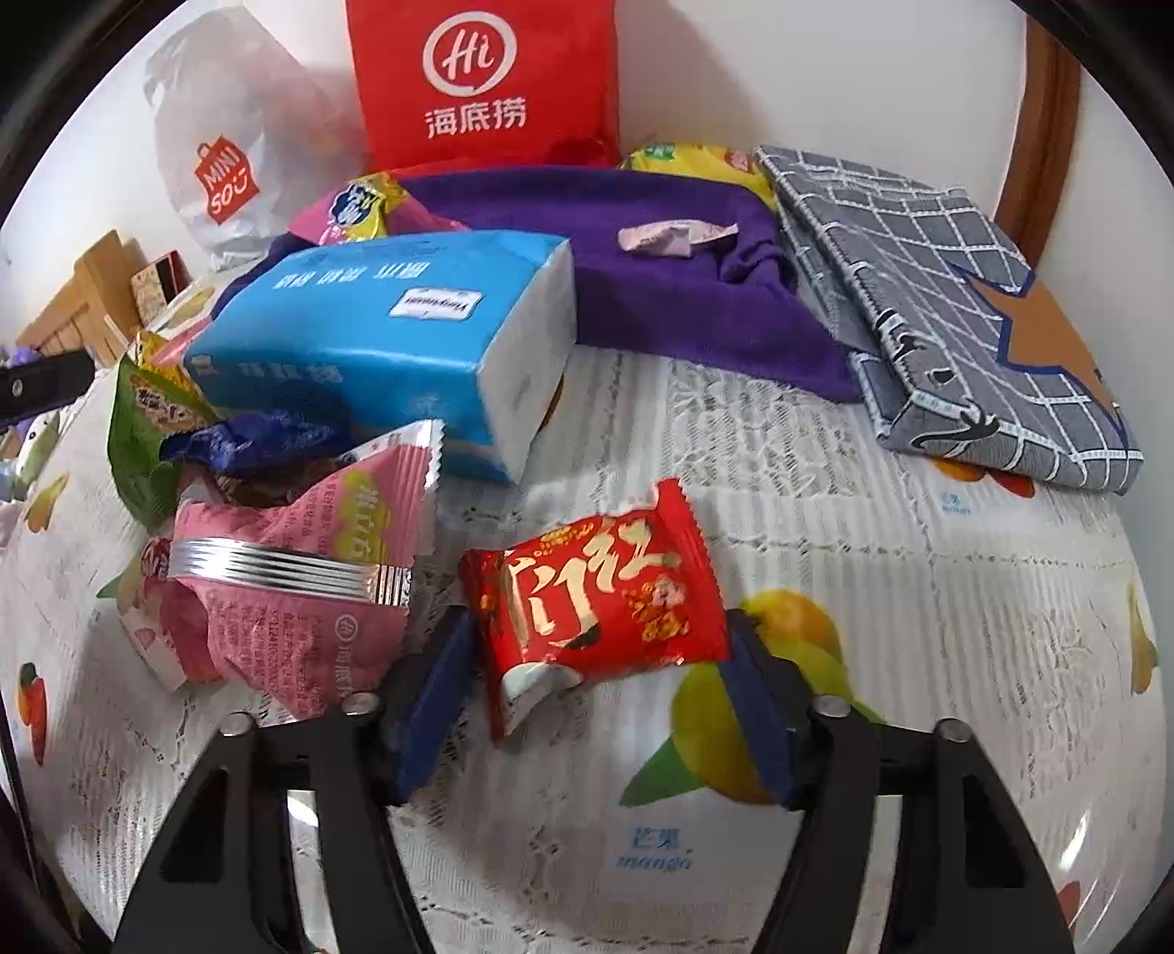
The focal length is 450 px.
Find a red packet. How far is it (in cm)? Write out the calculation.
Position in the image: (605, 597)
Endpoints: (484, 644), (710, 564)
Apparent span = sqrt((710 - 484)**2 + (644 - 564)**2) = 240 px
Actual span ~ 5.7 cm
Depth = focal length * actual span / apparent span = 450 * 5.7 / 240 = 10.7 cm
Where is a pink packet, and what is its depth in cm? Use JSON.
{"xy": [312, 650], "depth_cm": 7.8}
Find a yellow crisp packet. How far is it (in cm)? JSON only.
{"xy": [695, 160], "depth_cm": 29.7}
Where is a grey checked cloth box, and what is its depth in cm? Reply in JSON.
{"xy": [972, 365], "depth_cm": 15.5}
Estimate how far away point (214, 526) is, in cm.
7.8
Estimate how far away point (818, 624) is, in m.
0.120
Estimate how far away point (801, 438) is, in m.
0.164
